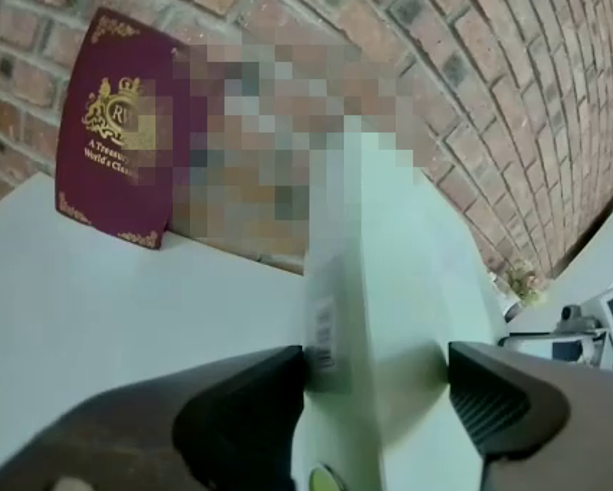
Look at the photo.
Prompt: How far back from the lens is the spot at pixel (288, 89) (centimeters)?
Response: 22 cm

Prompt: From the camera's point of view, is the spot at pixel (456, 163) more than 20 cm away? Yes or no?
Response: yes

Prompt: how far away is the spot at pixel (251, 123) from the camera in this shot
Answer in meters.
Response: 0.24 m

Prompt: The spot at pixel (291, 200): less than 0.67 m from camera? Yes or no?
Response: yes

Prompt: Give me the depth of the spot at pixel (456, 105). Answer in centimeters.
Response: 22 cm

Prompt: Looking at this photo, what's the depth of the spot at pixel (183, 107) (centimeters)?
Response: 18 cm

